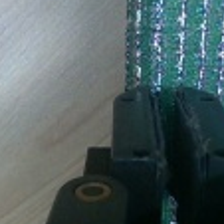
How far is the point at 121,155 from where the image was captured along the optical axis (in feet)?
0.260

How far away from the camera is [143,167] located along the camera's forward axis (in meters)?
0.078

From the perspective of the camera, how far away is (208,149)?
0.080 meters

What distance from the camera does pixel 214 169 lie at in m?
0.077

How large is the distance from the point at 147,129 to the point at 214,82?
36mm

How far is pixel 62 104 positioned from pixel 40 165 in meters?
0.025

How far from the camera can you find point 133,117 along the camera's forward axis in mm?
92

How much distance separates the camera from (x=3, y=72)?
16.5 cm

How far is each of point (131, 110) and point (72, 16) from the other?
7.6 cm

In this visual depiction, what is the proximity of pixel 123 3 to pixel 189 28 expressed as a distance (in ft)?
0.176

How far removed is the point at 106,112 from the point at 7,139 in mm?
40

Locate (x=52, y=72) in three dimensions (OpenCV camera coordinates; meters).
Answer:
(-0.022, -0.015, 0.163)

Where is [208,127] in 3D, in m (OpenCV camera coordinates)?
(0.020, 0.003, 0.088)

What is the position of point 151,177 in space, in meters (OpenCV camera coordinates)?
(0.007, 0.012, 0.078)

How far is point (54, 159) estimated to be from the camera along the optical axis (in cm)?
16.6

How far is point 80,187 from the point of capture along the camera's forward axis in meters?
0.076

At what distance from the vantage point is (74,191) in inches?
2.94
